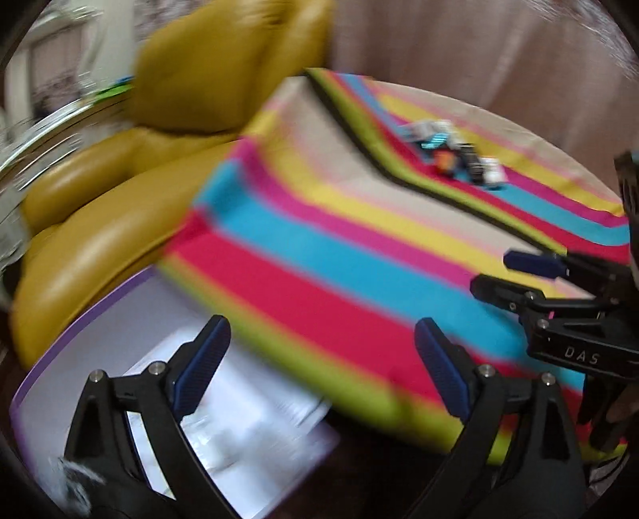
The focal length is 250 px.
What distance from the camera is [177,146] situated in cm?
49.4

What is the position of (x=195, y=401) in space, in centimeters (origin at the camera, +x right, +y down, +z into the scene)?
(-4.7, 5.5, 7.0)

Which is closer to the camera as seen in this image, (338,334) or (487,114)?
(338,334)

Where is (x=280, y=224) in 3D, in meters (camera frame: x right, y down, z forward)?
(-0.047, -0.034, 0.279)

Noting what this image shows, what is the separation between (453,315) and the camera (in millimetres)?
197

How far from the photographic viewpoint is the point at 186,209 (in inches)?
10.86

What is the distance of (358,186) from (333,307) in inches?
8.45

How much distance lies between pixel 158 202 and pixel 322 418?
0.988 feet

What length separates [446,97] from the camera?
1.464 ft

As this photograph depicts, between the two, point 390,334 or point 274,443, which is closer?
point 274,443

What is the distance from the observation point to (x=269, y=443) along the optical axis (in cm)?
13.2

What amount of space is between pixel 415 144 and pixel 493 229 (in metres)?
0.26

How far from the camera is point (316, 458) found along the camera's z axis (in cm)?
12.7

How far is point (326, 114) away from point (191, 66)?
0.33m

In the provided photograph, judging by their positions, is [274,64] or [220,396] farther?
[274,64]

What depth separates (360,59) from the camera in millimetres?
441

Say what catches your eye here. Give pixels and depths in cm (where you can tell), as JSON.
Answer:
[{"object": "brightly striped cloth", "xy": [319, 248], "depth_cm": 25.6}, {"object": "pinkish curtain", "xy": [479, 48]}, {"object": "mustard leather sofa", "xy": [119, 199]}]

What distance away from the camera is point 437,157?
433 mm
